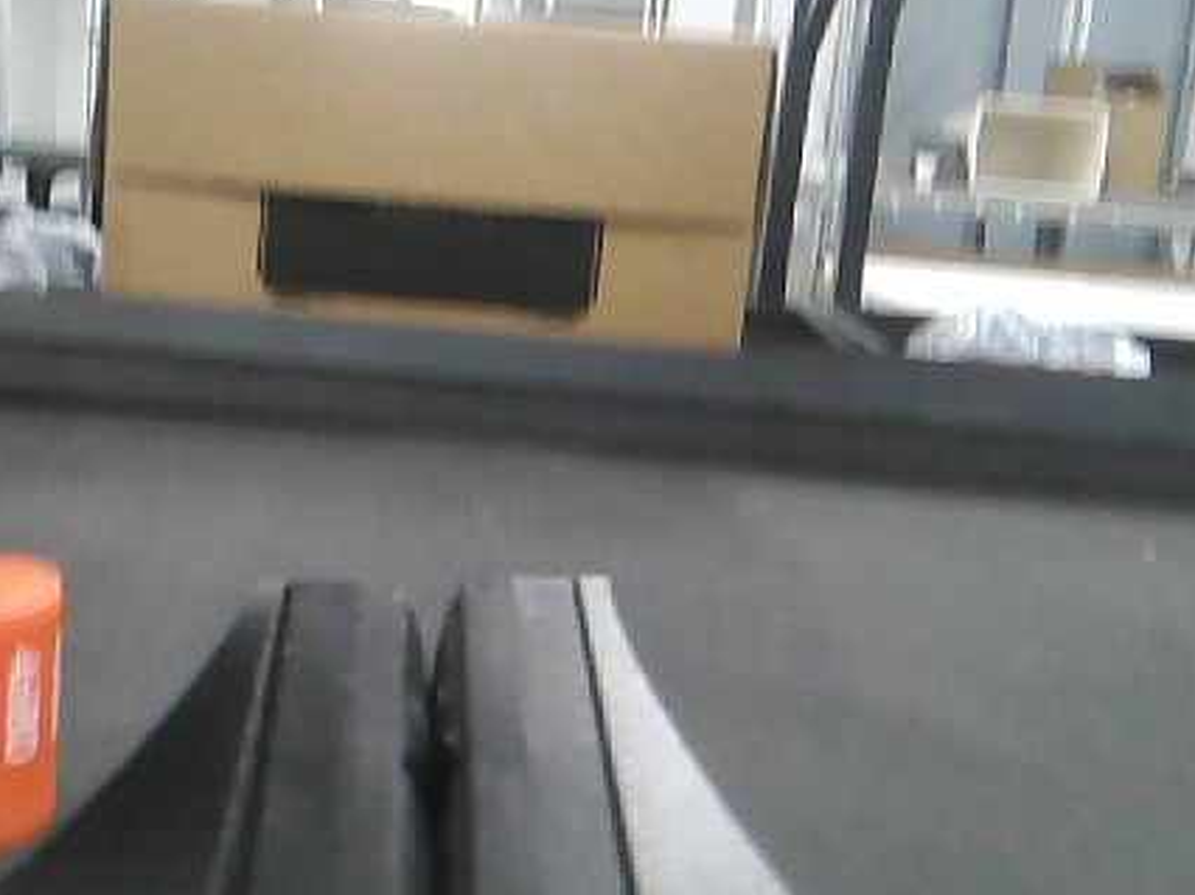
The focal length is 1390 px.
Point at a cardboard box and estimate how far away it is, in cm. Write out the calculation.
Location: (422, 127)
Opposite edges: (419, 321), (445, 25)
Span in pixels = √((445 − 419)² + (321 − 25)²) = 297 px
Actual span ≈ 20.0 cm
Depth = focal length × actual span ÷ span in pixels = 1390 × 20.0 ÷ 297 = 93.6 cm
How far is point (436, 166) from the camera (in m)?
0.929
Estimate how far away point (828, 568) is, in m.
0.742
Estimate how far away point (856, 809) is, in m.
0.498
